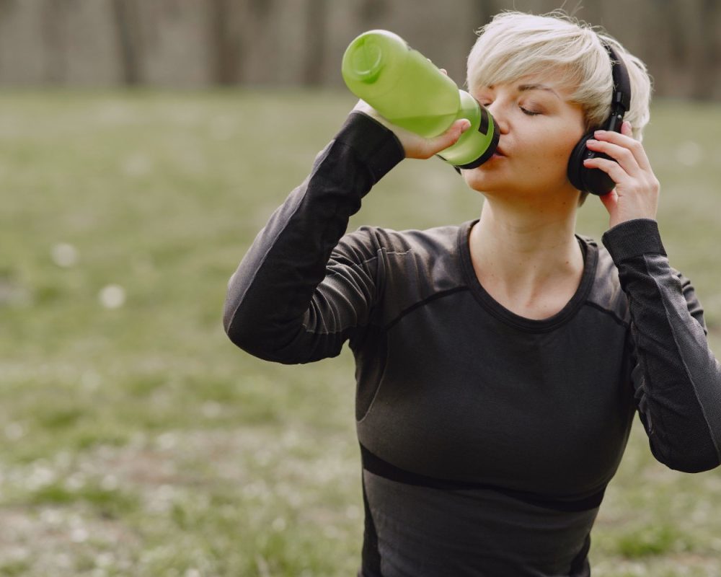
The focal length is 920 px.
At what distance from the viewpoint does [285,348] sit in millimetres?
1678

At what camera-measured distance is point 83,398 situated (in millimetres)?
4332

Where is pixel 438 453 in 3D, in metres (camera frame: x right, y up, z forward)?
(0.16, -0.33, 1.84)

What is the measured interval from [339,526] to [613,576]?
977mm

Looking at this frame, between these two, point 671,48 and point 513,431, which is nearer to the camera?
point 513,431

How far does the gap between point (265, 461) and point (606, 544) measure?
142 centimetres

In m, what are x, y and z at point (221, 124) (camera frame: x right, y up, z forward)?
(-1.36, 1.60, 8.96)

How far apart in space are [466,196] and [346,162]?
5.86 m

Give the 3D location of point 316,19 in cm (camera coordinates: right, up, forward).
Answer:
(-50, 300, 1026)

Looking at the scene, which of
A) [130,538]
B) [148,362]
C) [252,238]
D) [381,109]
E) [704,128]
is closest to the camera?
[381,109]

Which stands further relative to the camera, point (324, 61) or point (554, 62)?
point (324, 61)

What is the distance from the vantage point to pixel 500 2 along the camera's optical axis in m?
10.2

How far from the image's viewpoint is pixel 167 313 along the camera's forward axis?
5.48 m

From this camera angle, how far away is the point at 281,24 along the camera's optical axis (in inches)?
405

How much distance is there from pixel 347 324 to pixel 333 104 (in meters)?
8.43

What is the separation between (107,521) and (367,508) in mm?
1614

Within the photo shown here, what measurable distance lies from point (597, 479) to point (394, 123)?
0.88 m

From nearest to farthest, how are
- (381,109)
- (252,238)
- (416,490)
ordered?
(381,109) → (416,490) → (252,238)

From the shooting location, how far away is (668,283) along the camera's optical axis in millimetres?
1729

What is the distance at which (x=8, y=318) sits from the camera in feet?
17.5

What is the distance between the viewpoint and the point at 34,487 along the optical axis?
11.5 feet

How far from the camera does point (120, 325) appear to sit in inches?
210

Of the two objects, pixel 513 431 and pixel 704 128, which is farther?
pixel 704 128
